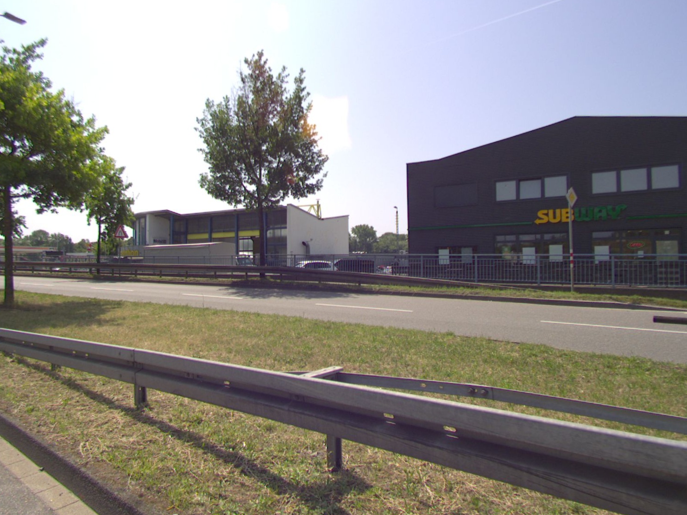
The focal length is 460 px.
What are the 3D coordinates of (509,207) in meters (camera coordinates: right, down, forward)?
(8.87, -2.61, 25.53)

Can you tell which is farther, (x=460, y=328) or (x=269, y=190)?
(x=269, y=190)

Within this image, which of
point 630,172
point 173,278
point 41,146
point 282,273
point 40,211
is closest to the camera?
point 41,146

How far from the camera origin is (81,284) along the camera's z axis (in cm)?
2213

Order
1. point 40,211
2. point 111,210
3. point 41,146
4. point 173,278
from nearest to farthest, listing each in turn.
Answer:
point 41,146
point 40,211
point 111,210
point 173,278

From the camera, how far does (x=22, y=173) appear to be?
9.96 m

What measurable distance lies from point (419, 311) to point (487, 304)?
7.90 feet

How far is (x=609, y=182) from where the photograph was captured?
2358 cm

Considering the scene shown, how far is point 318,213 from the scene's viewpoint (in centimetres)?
4180

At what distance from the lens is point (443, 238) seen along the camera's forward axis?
27.2 metres

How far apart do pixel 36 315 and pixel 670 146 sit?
25.9 m

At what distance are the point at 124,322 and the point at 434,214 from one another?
20988 millimetres

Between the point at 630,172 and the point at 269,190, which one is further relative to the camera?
the point at 630,172

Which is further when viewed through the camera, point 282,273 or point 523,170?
point 523,170

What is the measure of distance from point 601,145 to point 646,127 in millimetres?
1892

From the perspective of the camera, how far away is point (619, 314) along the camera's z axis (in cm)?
1115

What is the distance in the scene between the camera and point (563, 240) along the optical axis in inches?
961

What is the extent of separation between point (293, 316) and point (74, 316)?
16.5 ft

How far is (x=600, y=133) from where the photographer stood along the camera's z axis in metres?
23.6

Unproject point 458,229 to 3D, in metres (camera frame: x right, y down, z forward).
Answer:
(6.48, -1.56, 26.74)

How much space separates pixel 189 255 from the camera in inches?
1074

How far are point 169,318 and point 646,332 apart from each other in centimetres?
896

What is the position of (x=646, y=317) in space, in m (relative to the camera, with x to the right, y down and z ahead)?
(6.40, 1.24, 10.39)
